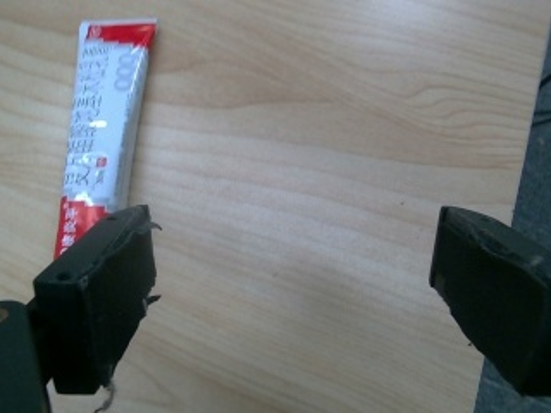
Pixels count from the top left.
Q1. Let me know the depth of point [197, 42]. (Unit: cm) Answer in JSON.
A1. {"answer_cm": 17}

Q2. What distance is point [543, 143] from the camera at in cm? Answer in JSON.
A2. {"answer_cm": 87}

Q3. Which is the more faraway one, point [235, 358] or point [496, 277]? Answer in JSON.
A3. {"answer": "point [235, 358]"}

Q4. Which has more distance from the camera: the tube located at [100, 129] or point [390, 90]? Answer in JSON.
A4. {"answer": "point [390, 90]"}

